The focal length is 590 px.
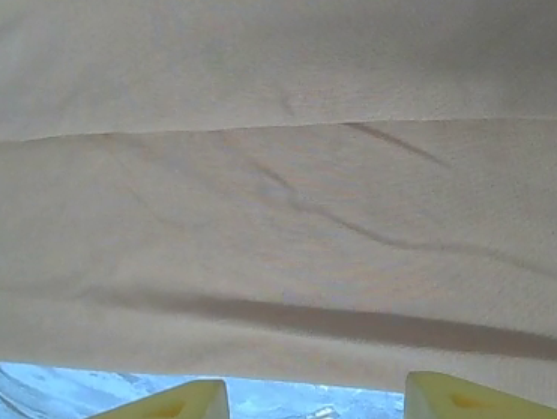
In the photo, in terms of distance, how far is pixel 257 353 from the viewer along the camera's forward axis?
0.21 metres

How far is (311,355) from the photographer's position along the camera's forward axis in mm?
198

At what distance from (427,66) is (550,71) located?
0.107ft

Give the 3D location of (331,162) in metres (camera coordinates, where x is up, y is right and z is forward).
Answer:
(0.014, 0.016, 0.179)

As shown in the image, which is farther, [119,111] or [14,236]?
[14,236]

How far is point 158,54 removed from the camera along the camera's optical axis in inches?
7.59

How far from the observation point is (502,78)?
0.508ft

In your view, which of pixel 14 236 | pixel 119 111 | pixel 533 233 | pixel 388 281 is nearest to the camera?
pixel 533 233

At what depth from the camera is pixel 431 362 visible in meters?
0.18

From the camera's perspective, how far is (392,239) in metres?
0.18

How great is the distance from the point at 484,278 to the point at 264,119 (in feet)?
0.27

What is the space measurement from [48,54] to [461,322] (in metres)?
0.17

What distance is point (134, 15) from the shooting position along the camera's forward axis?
0.19 meters

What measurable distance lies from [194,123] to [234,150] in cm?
1.7

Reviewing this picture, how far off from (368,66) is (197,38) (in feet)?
0.19

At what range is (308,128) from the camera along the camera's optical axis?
179 mm

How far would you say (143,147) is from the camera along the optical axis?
204mm

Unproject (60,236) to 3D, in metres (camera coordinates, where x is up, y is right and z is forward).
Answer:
(-0.010, -0.082, 0.227)

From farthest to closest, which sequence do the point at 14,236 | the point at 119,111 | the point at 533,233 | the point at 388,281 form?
the point at 14,236, the point at 119,111, the point at 388,281, the point at 533,233

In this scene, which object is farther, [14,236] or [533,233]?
[14,236]

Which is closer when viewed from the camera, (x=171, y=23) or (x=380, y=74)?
(x=380, y=74)

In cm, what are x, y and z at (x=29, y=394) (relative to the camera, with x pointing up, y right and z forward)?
(-7.7, -10.4, 25.5)

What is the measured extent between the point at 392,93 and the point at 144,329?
12.6 centimetres
